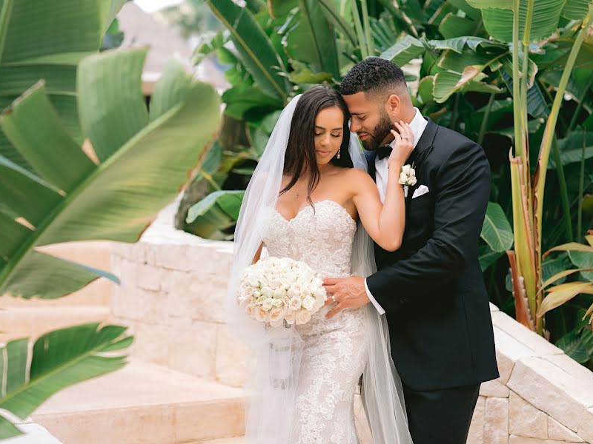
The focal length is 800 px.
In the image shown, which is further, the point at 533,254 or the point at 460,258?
the point at 533,254

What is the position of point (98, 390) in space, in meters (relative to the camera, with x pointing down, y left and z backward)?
(1.05, 1.22, -4.98)

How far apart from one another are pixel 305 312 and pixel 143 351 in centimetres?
331

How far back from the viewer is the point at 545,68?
4.84m

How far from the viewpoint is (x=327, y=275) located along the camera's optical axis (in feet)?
9.97

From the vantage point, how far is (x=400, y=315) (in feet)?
9.95

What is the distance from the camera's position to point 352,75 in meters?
3.04

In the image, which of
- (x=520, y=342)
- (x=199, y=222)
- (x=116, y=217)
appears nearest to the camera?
(x=116, y=217)

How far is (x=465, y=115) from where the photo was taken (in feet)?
18.3

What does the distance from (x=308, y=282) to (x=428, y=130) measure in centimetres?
77

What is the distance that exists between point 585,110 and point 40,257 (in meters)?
5.02

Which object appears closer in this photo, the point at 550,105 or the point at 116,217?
the point at 116,217

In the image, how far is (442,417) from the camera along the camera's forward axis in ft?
9.62

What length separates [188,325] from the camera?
17.6 feet

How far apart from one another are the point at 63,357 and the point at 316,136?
1490mm

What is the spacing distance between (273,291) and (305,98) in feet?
2.48

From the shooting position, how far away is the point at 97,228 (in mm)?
1693

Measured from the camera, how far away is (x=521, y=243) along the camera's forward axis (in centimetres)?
416

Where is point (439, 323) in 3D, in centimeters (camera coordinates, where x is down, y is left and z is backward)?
(37, -53, -298)

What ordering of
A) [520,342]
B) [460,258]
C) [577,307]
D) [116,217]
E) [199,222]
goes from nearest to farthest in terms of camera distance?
[116,217] < [460,258] < [520,342] < [577,307] < [199,222]

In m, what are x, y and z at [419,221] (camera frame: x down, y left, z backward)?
(0.00, -0.46, -2.99)

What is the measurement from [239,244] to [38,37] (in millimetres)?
1441
